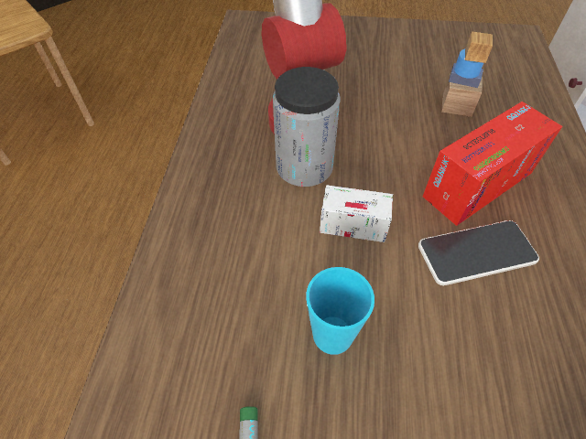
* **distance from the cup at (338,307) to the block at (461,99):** 435 millimetres.
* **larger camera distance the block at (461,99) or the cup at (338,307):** The block.
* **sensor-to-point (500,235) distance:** 577 millimetres.
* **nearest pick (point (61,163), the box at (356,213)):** The box at (356,213).
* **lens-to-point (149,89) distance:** 2118 millimetres.
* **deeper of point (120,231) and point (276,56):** Point (120,231).
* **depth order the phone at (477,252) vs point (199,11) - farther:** Point (199,11).
